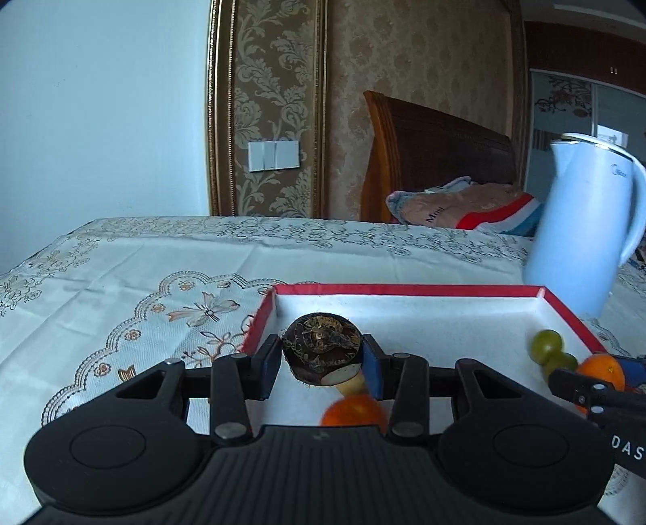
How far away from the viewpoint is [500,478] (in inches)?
1.57

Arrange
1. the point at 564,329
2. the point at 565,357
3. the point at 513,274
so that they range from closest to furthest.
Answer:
1. the point at 565,357
2. the point at 564,329
3. the point at 513,274

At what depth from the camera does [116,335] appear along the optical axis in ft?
0.827

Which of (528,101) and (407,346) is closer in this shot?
(407,346)

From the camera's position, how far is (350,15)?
0.885 meters

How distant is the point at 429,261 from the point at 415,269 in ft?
0.139

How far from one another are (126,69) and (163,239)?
1.906ft

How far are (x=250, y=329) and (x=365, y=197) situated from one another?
42.31 inches

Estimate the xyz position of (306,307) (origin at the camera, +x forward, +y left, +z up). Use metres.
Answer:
(0.294, 0.013, -0.038)

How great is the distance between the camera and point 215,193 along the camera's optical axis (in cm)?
82.0

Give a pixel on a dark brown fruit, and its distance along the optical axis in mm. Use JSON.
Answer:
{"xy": [320, 355], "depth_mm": 138}

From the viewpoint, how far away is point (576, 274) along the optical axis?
286 millimetres

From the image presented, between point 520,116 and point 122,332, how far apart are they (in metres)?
3.235

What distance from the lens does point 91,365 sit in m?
0.210

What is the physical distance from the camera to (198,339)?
10.29 inches

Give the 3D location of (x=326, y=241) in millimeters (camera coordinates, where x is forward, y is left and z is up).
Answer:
(489, -11, 45)

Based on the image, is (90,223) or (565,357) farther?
(90,223)

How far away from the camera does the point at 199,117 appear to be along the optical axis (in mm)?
723
